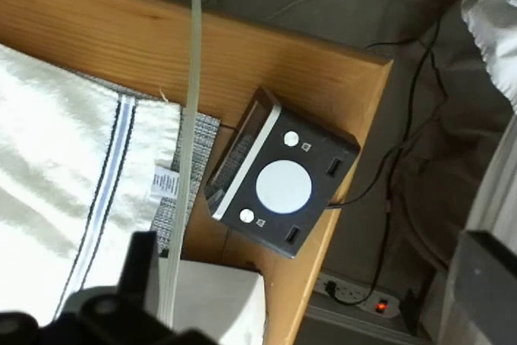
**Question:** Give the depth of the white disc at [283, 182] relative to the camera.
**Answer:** 398 millimeters

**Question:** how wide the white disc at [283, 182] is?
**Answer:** 39 millimeters

